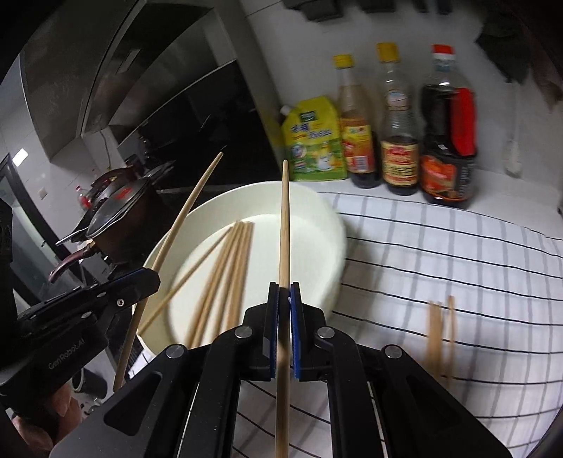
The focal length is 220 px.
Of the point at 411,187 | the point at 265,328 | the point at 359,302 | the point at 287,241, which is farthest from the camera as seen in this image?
the point at 411,187

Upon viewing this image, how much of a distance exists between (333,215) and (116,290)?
8.40 inches

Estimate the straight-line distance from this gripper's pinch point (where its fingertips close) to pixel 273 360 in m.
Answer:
0.060

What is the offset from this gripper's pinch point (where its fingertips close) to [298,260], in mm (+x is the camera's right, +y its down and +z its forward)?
(19, -11, 152)

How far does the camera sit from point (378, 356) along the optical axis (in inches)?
2.73

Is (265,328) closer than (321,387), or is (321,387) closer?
(265,328)

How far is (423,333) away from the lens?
7.07 inches

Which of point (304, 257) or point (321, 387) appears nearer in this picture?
point (321, 387)

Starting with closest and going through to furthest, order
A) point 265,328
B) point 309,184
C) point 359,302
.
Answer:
point 265,328 → point 359,302 → point 309,184

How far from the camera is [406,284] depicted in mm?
228

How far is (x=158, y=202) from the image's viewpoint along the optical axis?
391 mm

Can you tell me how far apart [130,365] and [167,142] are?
2.001 feet

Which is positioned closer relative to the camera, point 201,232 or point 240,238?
point 240,238

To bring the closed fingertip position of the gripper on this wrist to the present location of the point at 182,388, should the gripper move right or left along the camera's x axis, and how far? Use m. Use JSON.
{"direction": "left", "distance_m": 0.034}

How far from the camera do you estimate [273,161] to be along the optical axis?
436mm

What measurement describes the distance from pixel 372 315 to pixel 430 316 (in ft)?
0.226

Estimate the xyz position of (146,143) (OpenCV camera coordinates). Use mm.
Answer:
(-497, -354, 615)

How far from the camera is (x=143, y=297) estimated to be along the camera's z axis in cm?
12.3

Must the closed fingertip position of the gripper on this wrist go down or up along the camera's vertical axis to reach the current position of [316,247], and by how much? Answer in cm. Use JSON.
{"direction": "up", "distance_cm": 2.8}

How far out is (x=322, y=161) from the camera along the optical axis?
420mm

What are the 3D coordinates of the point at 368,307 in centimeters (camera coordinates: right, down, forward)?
(9.8, 7.6, 22.7)

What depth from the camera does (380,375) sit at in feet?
0.200

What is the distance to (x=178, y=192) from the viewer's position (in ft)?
2.263

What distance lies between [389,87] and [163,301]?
1.536ft

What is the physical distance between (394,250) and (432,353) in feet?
0.486

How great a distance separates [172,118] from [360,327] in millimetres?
630

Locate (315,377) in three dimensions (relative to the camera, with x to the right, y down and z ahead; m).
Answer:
(0.012, 0.050, 0.068)
